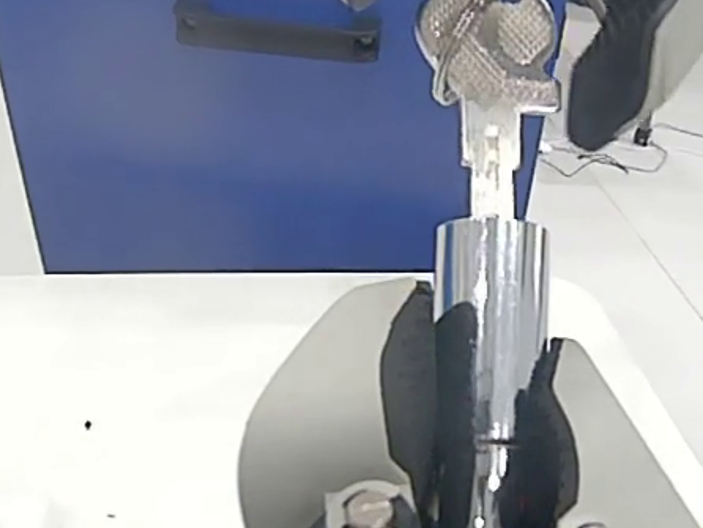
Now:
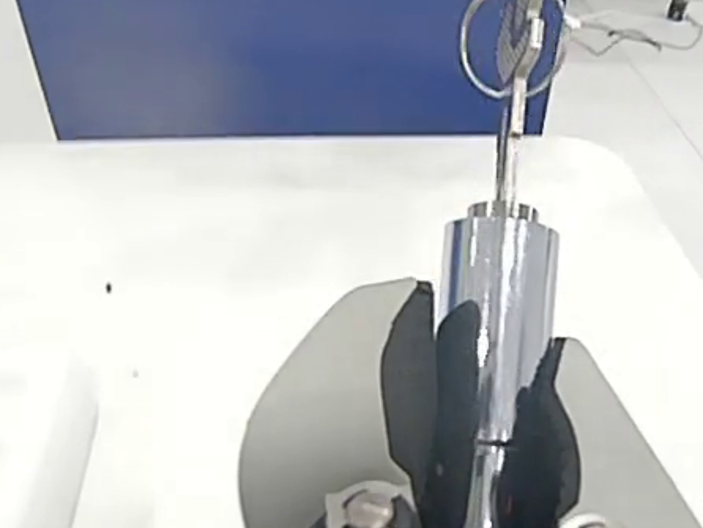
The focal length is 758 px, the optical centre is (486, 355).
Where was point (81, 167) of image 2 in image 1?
[66, 302]
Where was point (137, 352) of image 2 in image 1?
[113, 492]
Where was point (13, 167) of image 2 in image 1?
out of view
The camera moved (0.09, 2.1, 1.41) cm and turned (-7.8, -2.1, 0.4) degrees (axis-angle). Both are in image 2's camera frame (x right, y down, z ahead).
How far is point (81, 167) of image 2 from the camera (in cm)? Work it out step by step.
Match in image 1: (66, 302)
Lens distortion: too large to triangulate
Depth ≈ 50.5 cm
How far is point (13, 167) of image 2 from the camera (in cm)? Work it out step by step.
Match in image 1: out of view, so can't triangulate
Depth ≈ 49.5 cm
